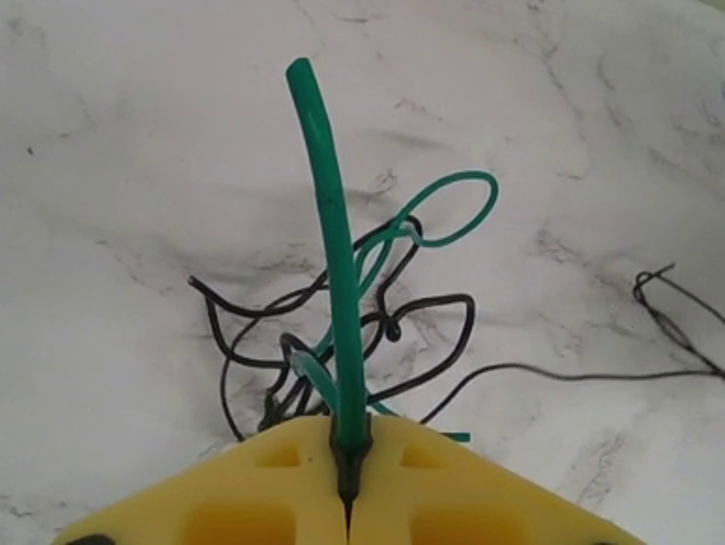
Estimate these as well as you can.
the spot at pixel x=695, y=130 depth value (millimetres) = 404
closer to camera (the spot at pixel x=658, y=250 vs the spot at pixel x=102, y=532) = spot at pixel x=102, y=532
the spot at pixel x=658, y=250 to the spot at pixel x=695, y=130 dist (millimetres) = 81
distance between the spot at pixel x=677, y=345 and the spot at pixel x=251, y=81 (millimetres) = 247
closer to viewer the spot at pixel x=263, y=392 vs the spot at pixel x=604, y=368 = spot at pixel x=263, y=392
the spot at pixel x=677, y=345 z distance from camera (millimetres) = 371
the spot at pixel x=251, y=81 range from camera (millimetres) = 276
